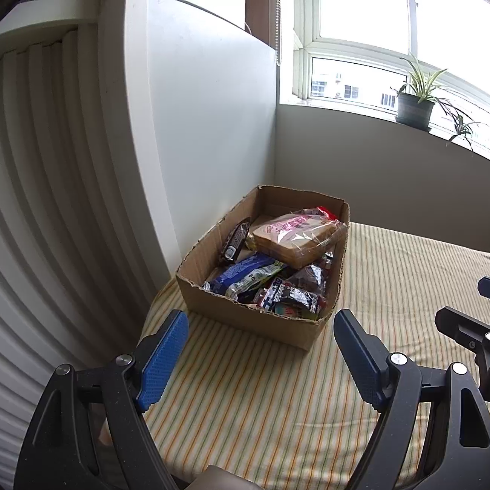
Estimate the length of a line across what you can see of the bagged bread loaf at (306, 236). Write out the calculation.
Real size ≈ 11.6 cm
Edge pixels: (260, 252), (342, 224)
Size in pixels = √((342 − 260)² + (252 − 224)²) = 87 px
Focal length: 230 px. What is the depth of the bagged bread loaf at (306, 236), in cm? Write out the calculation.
Depth = focal length × real size / size in pixels = 230 × 11.6 / 87 = 30.7 cm
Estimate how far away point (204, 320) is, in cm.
26.0
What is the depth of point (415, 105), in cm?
53.2
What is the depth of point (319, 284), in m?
0.260
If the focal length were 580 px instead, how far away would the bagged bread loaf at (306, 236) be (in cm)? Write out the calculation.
Depth = focal length × real size / size in pixels = 580 × 11.6 / 87 = 77.3 cm
